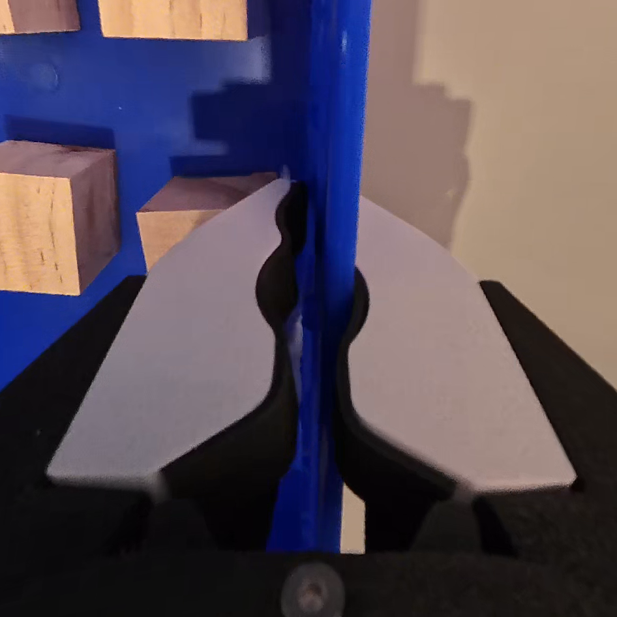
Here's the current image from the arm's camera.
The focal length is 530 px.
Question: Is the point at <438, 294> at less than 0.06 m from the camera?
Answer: no

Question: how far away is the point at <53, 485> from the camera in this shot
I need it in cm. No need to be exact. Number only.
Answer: 7

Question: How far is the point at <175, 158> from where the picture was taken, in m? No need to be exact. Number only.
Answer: 0.18

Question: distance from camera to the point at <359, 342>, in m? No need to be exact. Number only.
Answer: 0.08

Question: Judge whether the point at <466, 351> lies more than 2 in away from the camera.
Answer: yes

